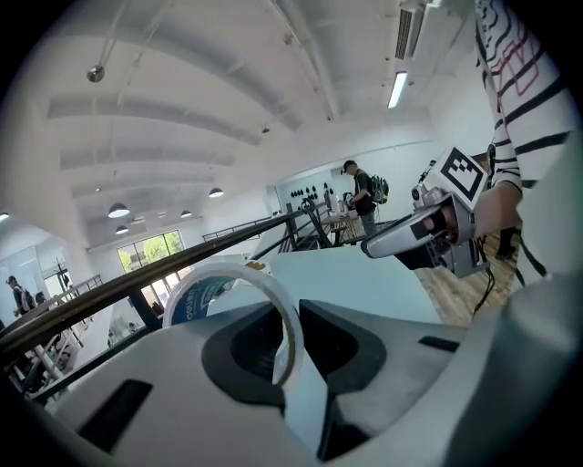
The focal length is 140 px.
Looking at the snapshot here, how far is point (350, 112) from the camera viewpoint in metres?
3.227

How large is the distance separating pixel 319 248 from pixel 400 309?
1295 millimetres

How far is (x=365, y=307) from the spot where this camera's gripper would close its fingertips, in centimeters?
34.6

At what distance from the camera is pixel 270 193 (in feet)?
17.051

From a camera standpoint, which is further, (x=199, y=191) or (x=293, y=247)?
(x=199, y=191)

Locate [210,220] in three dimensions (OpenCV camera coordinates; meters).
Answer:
(-4.000, -0.672, 6.311)

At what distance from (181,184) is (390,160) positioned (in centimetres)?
733.1

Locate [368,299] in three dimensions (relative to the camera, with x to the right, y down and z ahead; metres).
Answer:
(0.237, 0.202, 0.366)

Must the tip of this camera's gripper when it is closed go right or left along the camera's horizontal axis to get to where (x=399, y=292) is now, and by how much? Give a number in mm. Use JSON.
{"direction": "right", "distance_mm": 327}

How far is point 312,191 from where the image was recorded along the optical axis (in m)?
5.277

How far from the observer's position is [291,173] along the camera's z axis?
4502 mm

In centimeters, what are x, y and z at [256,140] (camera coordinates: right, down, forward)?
(-123.4, -331.9, 431.0)

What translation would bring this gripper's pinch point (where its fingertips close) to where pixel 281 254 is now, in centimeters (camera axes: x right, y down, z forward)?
(-8.4, 10.9, 93.2)

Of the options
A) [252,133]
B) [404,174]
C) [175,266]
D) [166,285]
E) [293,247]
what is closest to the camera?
[175,266]

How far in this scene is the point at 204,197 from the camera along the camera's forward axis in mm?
6014

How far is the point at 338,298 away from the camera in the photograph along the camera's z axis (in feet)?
1.364

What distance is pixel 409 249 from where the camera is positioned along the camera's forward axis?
0.129m

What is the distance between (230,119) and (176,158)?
2.004 meters

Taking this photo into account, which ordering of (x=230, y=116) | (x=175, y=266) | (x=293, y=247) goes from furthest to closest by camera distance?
1. (x=230, y=116)
2. (x=293, y=247)
3. (x=175, y=266)

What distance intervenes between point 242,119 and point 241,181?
254.3 centimetres

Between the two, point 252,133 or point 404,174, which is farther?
point 252,133

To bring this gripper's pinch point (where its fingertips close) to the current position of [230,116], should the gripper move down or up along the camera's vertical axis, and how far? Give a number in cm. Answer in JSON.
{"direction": "up", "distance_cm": 304.5}

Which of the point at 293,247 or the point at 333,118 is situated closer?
the point at 293,247

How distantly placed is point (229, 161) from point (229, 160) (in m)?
0.072

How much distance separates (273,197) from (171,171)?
3.841 m

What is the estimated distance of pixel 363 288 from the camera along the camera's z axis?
1.393ft

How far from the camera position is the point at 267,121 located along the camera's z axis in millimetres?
3366
